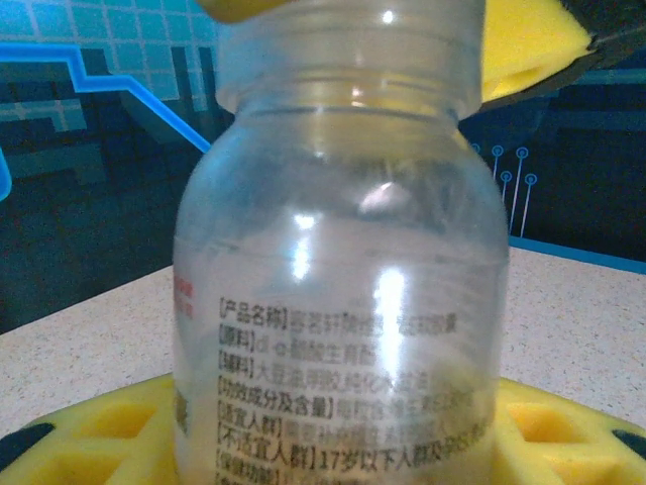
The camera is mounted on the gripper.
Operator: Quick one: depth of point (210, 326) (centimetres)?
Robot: About 5.3 centimetres
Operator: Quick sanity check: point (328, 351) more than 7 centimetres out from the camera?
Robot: No
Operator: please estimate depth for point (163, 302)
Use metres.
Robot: About 0.483 metres
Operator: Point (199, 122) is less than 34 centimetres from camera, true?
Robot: No
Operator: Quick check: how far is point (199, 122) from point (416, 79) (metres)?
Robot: About 0.575 metres
